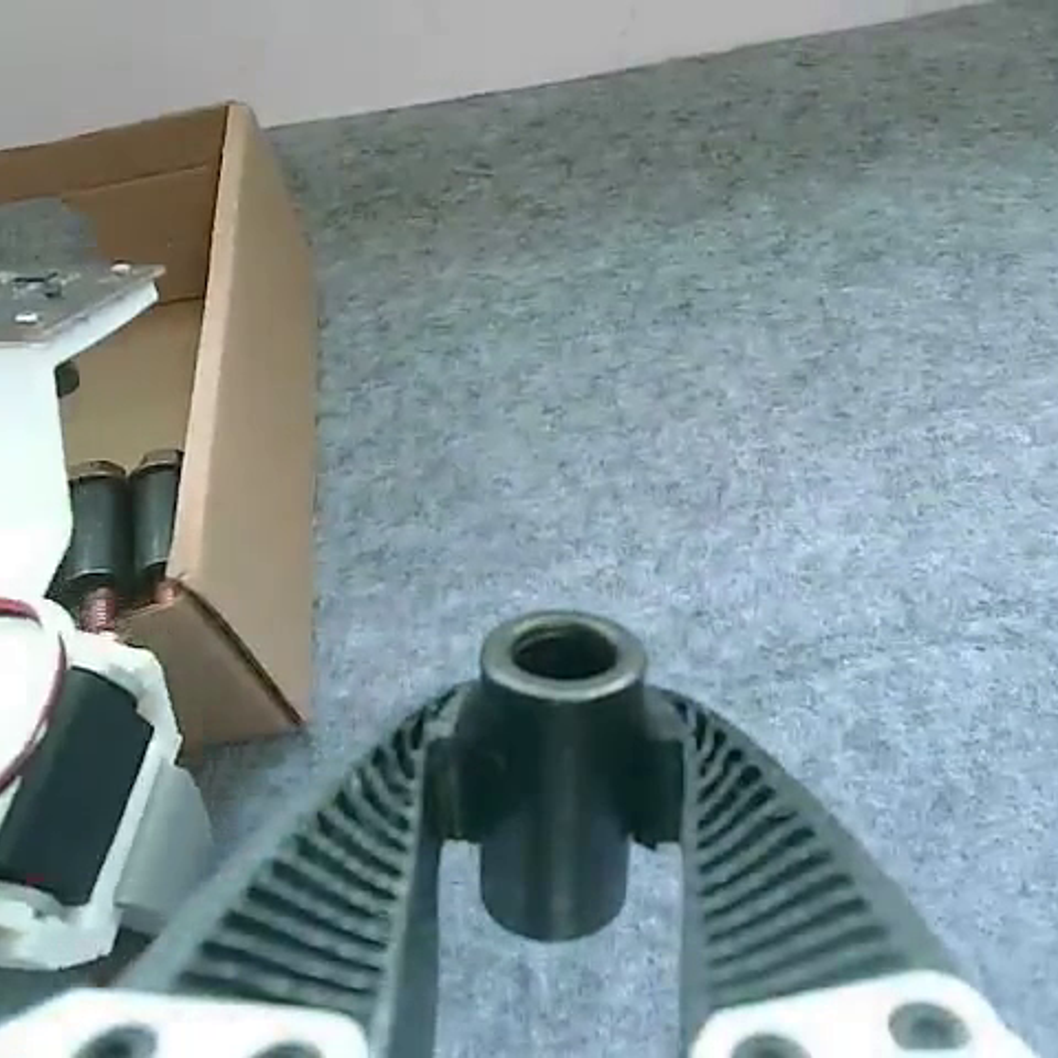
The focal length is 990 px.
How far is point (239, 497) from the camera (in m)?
0.231
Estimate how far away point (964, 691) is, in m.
0.241
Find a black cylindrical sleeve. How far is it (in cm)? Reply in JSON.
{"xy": [554, 774], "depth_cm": 11.1}
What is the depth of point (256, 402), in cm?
25.6
